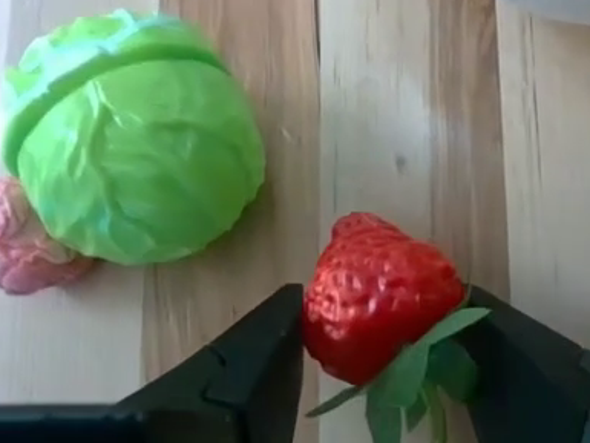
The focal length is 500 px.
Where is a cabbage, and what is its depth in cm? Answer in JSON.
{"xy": [135, 138], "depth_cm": 8.3}
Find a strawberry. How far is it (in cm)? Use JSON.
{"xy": [377, 296], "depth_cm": 8.5}
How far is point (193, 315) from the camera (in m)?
0.116
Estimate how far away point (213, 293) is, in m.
0.116
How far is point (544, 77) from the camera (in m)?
0.115
